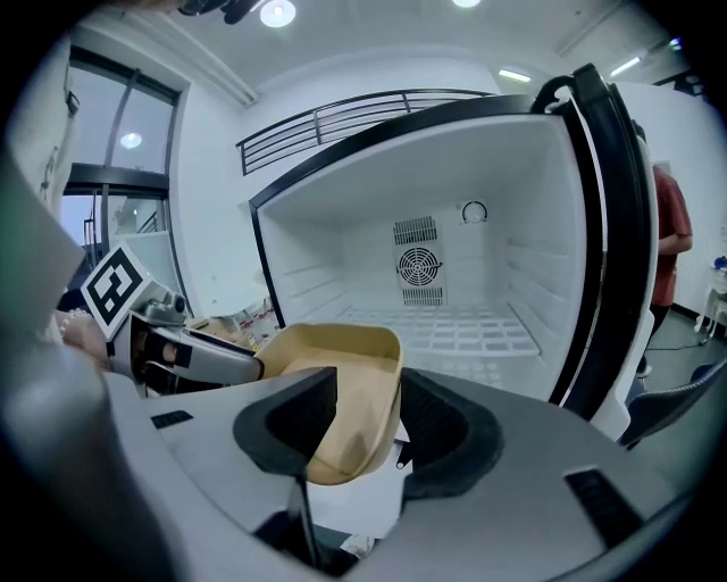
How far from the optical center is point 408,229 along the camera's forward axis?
1.119ft

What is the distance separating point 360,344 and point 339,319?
0.799 feet

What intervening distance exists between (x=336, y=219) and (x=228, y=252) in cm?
289.2

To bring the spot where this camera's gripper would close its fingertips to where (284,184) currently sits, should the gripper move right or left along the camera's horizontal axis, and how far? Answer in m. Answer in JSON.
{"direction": "left", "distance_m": 0.096}

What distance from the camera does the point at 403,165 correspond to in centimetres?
16.7

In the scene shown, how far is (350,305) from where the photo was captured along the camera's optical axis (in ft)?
1.43

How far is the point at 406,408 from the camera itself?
0.285 ft

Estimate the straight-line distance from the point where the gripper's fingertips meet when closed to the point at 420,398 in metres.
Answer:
0.05

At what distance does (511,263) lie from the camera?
0.24 metres

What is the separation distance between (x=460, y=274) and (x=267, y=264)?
1.160ft

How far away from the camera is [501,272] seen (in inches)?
10.69

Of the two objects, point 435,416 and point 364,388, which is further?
point 364,388

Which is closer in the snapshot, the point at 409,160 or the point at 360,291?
the point at 409,160

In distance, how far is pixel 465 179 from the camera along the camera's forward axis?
21.6 centimetres

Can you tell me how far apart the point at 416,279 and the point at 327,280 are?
188 millimetres

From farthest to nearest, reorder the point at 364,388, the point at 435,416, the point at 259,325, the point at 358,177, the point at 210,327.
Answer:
the point at 259,325
the point at 210,327
the point at 358,177
the point at 364,388
the point at 435,416

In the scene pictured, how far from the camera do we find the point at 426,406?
0.07 meters

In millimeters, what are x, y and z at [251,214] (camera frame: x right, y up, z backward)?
(-183, 119, -238)

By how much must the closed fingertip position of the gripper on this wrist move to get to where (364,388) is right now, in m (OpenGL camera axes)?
(0.007, -0.027, -0.018)

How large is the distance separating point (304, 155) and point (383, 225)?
2.87 m

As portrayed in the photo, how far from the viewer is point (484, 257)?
0.29m

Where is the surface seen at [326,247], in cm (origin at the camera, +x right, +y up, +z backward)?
(-8.2, 8.7, -36.1)

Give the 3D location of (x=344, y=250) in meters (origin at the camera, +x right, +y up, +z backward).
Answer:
(-0.049, 0.091, -0.418)

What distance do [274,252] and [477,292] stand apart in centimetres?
38.2

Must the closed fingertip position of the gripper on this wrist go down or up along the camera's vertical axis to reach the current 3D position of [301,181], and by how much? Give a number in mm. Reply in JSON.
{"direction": "up", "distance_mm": 180}

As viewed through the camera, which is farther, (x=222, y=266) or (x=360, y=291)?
(x=222, y=266)

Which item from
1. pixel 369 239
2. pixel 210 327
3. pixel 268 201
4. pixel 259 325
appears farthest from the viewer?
pixel 259 325
